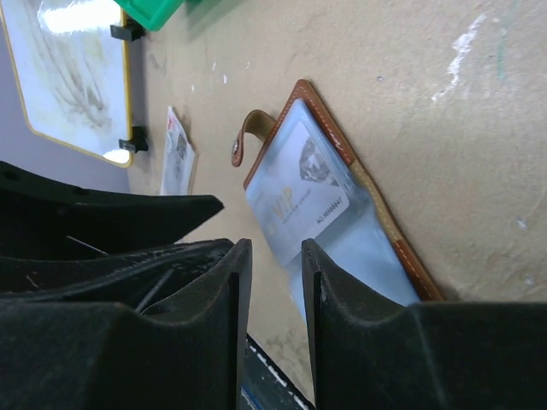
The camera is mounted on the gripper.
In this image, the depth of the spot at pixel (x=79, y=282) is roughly 6 inches.
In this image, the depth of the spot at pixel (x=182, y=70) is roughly 13 inches.
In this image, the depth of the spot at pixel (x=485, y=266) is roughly 5 inches.
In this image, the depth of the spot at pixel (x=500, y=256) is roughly 5 inches.
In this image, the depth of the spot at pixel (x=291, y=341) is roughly 10 inches.
